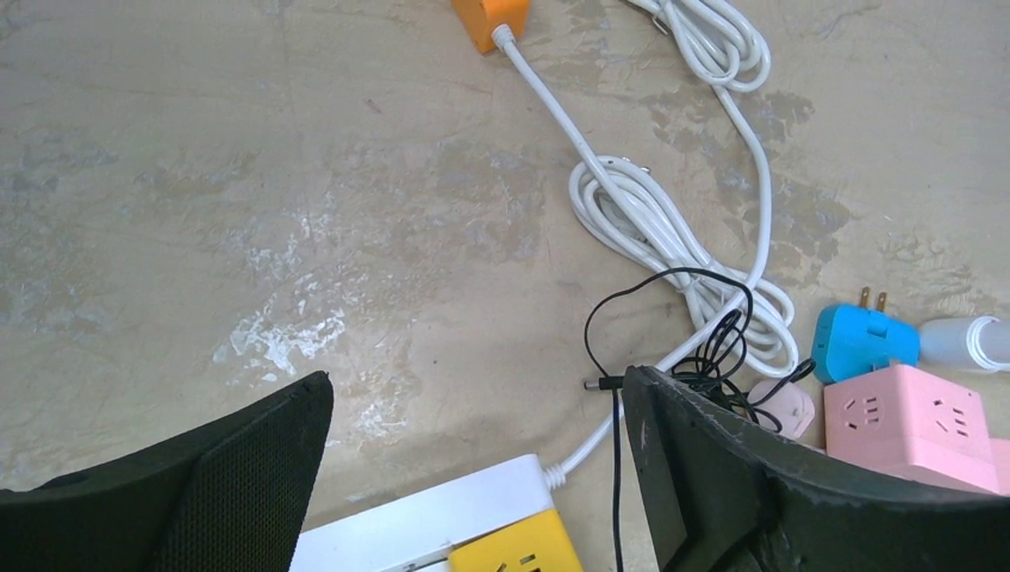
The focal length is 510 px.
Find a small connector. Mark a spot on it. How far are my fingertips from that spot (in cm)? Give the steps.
Where the fingertips would meet: at (485, 374), depth ≈ 14.8 cm
Small connector: at (864, 340), depth ≈ 33.7 cm
Forward = object depth - fingertip depth = 33.7 - 14.8 = 18.9 cm
Right of the fingertips ≈ 24.2 cm
Down from the fingertips ≈ 0.9 cm
Total distance = √(forward² + right² + down²) = √(18.9² + 24.2² + 0.9²) = 30.7 cm
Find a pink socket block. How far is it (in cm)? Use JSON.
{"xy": [906, 429], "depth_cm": 27.5}
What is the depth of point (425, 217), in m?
0.33
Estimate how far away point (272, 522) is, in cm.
11.1
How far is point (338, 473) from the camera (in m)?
0.30
